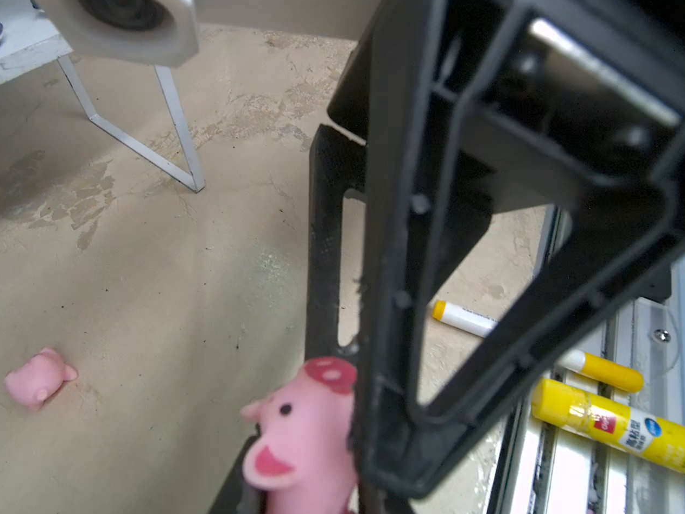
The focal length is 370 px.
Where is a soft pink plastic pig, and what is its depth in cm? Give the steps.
Location: (33, 382)
Opposite edges: (26, 362), (52, 393)
Apparent size = √((52 − 26)² + (393 − 362)²) = 40 px
Real size ≈ 2.5 cm
Distance from the camera = focal length × real size ÷ apparent size = 370 × 2.5 ÷ 40 = 23.1 cm
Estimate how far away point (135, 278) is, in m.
0.315
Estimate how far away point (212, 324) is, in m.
0.289
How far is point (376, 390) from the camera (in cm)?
6.2
